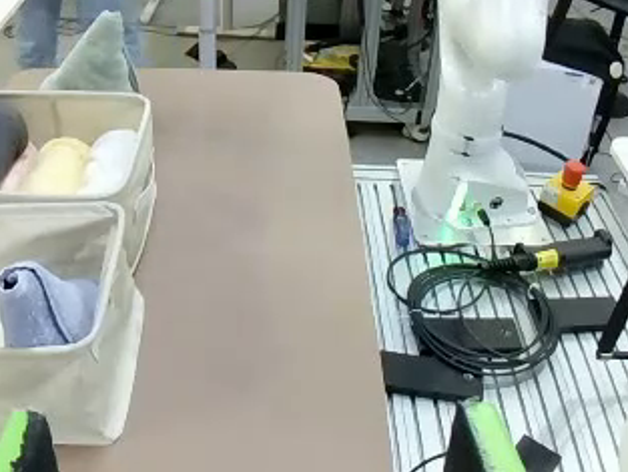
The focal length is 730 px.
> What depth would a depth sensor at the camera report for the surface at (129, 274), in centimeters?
about 75.4 cm
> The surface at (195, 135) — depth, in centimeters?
about 109.6 cm
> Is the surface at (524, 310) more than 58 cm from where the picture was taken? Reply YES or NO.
YES
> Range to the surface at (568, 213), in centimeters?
about 121.3 cm
